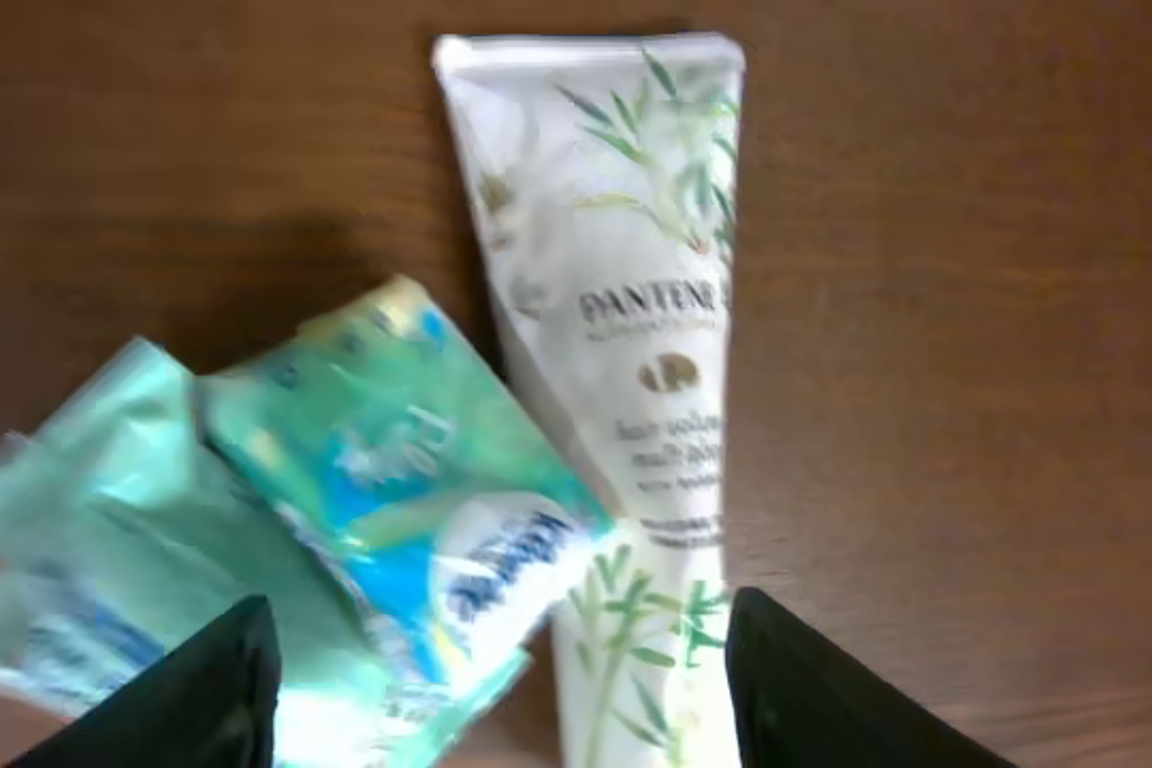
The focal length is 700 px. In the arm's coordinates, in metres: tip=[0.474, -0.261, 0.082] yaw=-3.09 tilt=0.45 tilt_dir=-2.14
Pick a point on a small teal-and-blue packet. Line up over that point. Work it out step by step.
Small teal-and-blue packet: at (404, 496)
Going straight down, the gripper lands at: (453, 555)
Offset right in the picture: about -0.008 m
Offset up in the picture: about 0.010 m
Picture right, in the arm's axes = (cos(yaw), sin(yaw)) = (cos(-3.09), sin(-3.09)) = (-0.999, -0.052)
Picture up, in the arm's axes = (-sin(yaw), cos(yaw)) = (0.052, -0.999)
Move = offset right * picture right + offset up * picture up = -0.008 * (-0.999, -0.052) + 0.010 * (0.052, -0.999) = (0.009, -0.010) m
Target = tip + move = (0.474, -0.261) + (0.009, -0.010) = (0.483, -0.271) m
Length of the move = sqrt(0.009^2 + (-0.010)^2) = 0.013 m
Lined up to begin with (within 0.02 m)? 0.013 < 0.02, so yes
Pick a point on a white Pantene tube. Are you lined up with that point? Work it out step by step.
White Pantene tube: at (630, 365)
Going straight down, the gripper lands at: (453, 555)
Offset right in the picture: about 0.043 m
Offset up in the picture: about 0.034 m
Picture right, in the arm's axes = (cos(yaw), sin(yaw)) = (cos(-3.09), sin(-3.09)) = (-0.999, -0.052)
Picture up, in the arm's axes = (-sin(yaw), cos(yaw)) = (0.052, -0.999)
Move = offset right * picture right + offset up * picture up = 0.043 * (-0.999, -0.052) + 0.034 * (0.052, -0.999) = (-0.041, -0.036) m
Target = tip + move = (0.474, -0.261) + (-0.041, -0.036) = (0.433, -0.297) m
Length of the move = sqrt((-0.041)^2 + (-0.036)^2) = 0.055 m
Lined up (within 0.02 m)? 0.055 >= 0.02, so no
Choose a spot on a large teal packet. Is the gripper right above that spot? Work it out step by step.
Large teal packet: at (26, 609)
Going straight down, the gripper lands at: (453, 555)
Offset right in the picture: about -0.072 m
Offset up in the picture: about -0.006 m
Picture right, in the arm's axes = (cos(yaw), sin(yaw)) = (cos(-3.09), sin(-3.09)) = (-0.999, -0.052)
Picture up, in the arm's axes = (-sin(yaw), cos(yaw)) = (0.052, -0.999)
Move = offset right * picture right + offset up * picture up = -0.072 * (-0.999, -0.052) + (-0.006) * (0.052, -0.999) = (0.072, 0.010) m
Target = tip + move = (0.474, -0.261) + (0.072, 0.010) = (0.546, -0.251) m
Length of the move = sqrt(0.072^2 + 0.010^2) = 0.073 m
Lined up (within 0.02 m)? 0.073 >= 0.02, so no
